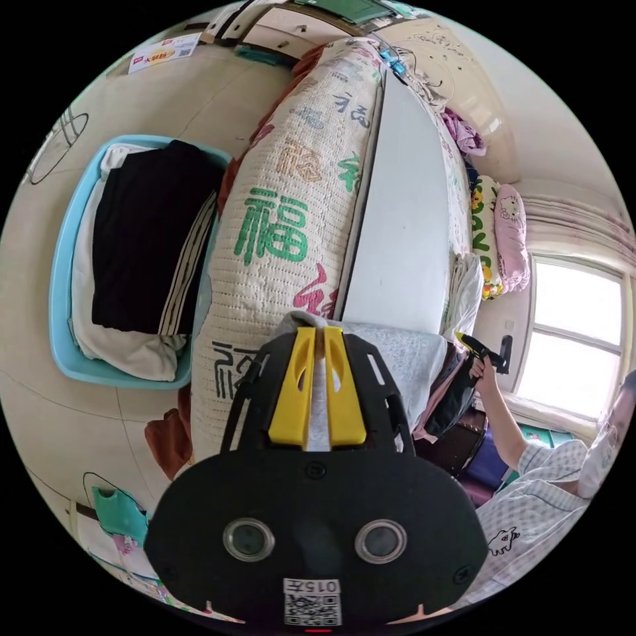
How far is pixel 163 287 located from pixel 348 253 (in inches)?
11.97

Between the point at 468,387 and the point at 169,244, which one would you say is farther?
the point at 468,387

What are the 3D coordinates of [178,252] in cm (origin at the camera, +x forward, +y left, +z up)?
(25.2, 24.4, 12.3)

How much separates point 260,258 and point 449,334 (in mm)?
625

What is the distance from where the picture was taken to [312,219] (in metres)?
0.203

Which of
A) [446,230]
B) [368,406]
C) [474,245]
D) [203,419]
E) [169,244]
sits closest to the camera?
[368,406]

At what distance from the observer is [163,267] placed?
0.236 meters

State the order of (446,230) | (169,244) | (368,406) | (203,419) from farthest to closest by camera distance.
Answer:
1. (446,230)
2. (169,244)
3. (203,419)
4. (368,406)

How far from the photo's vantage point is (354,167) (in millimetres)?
227

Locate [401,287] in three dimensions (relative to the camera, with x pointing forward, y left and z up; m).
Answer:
(0.312, -0.147, 0.065)

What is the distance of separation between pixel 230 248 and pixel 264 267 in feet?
0.135

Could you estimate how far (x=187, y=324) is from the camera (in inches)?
11.63

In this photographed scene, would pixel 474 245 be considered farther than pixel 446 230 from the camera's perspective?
Yes

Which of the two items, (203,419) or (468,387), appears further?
(468,387)

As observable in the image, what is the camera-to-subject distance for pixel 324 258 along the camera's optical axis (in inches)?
8.67

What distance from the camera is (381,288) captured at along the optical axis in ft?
0.902

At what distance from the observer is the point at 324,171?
199 millimetres

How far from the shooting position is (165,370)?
262 mm

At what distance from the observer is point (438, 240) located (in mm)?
422

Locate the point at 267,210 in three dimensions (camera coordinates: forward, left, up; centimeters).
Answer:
(17.3, 5.6, 12.2)

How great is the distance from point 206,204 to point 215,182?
4.6 cm

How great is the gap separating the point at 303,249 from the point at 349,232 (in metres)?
0.085

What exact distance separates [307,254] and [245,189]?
10.6cm
